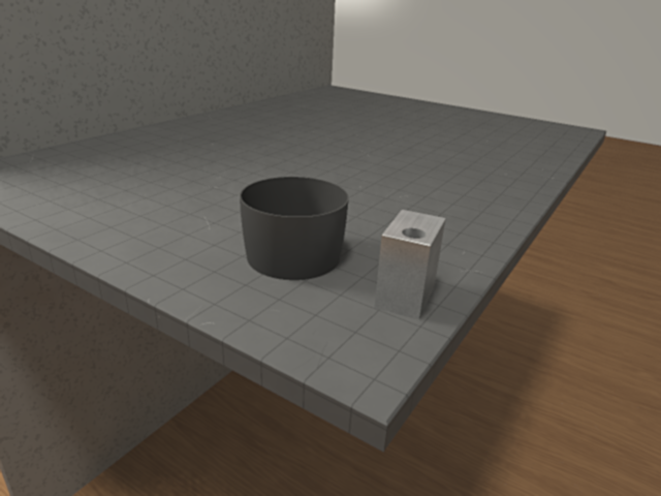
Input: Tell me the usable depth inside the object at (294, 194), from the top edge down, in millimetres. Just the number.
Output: 71
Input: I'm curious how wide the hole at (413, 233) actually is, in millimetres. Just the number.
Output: 22
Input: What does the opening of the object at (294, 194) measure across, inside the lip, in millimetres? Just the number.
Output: 111
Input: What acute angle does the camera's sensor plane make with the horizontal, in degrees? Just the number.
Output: 62
